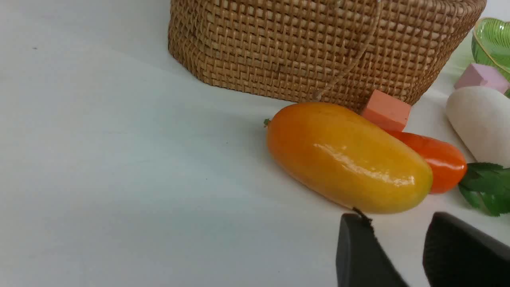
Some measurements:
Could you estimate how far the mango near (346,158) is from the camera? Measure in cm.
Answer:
About 22.8 cm.
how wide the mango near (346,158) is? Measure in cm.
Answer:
Around 6.0 cm, I'd say.
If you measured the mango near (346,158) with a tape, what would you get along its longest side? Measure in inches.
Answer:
My estimate is 4.5 in.
